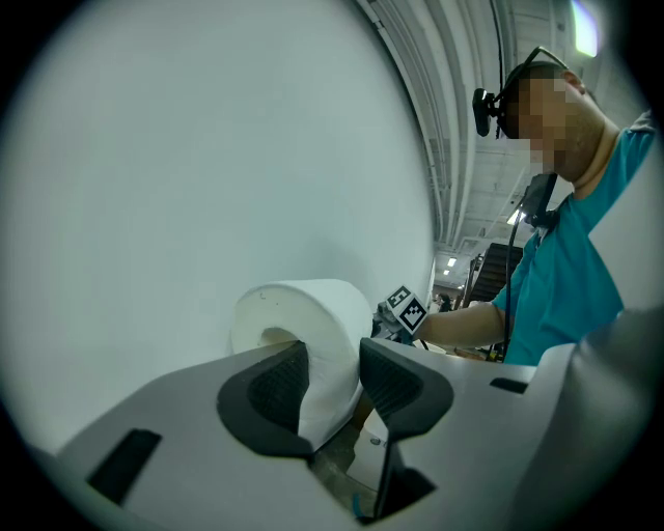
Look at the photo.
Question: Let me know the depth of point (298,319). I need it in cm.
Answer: roughly 10.5 centimetres

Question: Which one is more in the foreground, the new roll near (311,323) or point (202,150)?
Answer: the new roll near (311,323)

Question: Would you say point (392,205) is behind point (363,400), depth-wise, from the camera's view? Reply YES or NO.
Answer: NO

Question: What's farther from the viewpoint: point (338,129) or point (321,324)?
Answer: point (338,129)

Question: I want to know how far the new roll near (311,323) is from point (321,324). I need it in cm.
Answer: roughly 0.7 centimetres

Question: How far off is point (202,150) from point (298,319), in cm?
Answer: roughly 26.2 centimetres

